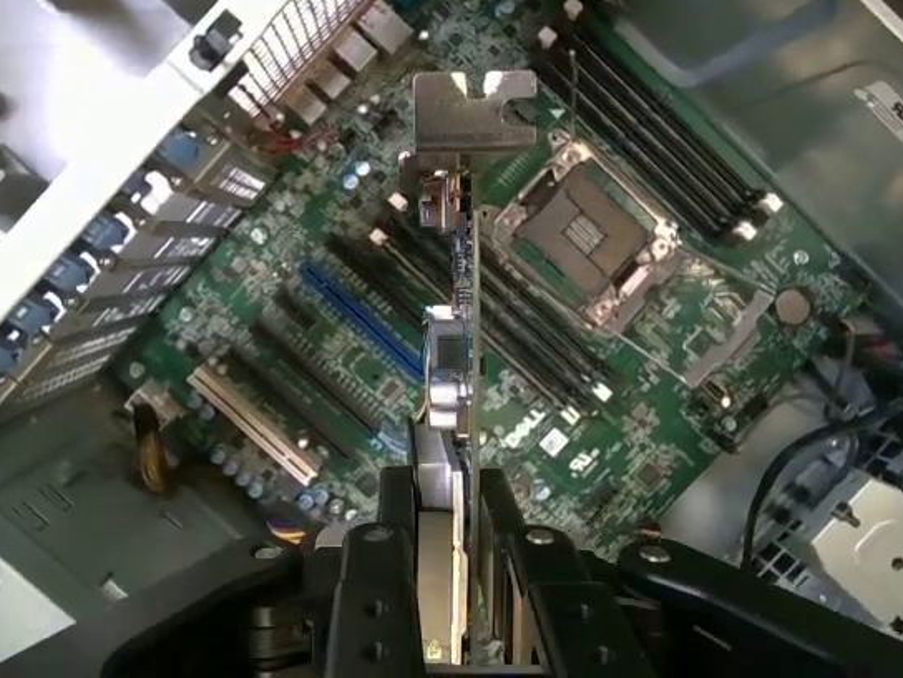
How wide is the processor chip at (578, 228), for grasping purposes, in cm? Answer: Maybe 5.8 centimeters.
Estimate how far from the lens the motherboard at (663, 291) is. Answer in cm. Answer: About 35.6 centimeters from the camera.
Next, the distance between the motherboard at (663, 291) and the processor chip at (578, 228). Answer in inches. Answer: Close to 2.3 inches.
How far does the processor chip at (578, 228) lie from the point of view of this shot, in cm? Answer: Roughly 35.4 centimeters from the viewpoint.
